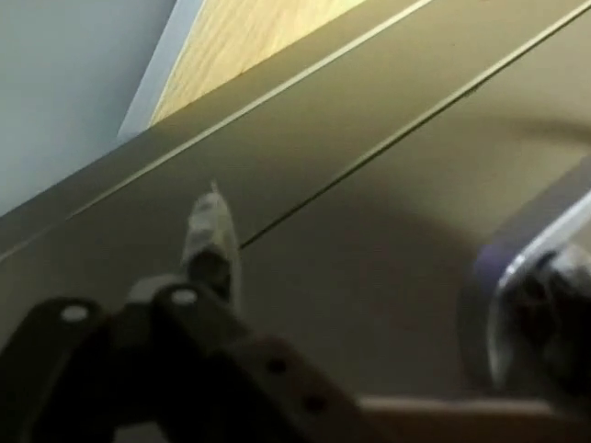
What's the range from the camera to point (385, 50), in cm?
31.7
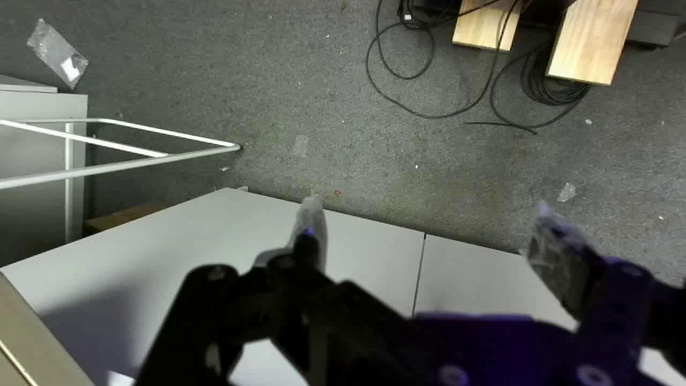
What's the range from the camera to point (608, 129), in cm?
83.7
